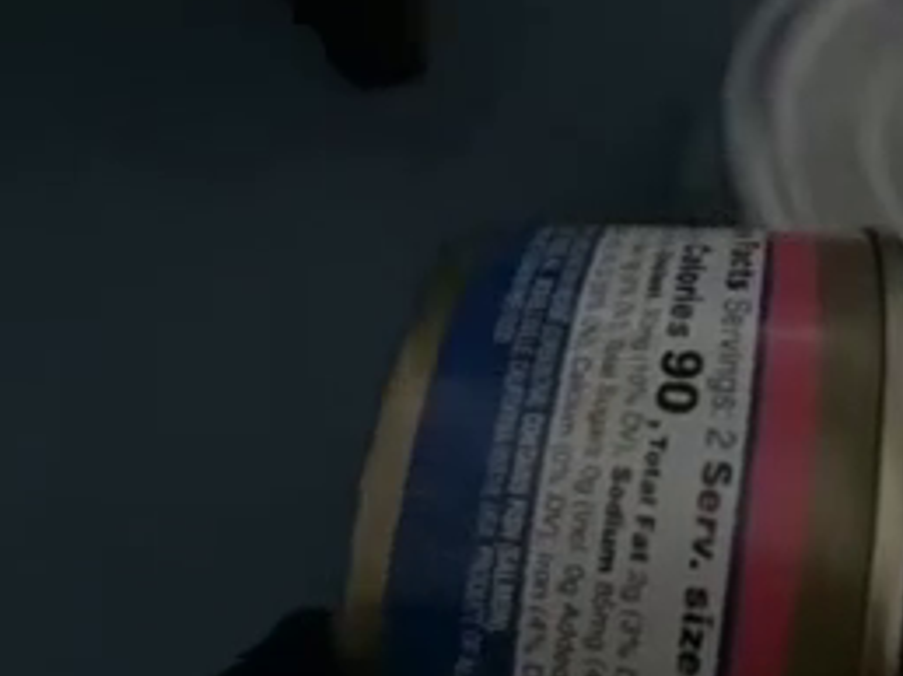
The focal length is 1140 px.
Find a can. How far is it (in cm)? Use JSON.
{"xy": [631, 625], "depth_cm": 8.4}
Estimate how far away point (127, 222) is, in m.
0.187
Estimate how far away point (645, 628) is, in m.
0.084
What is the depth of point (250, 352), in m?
0.183
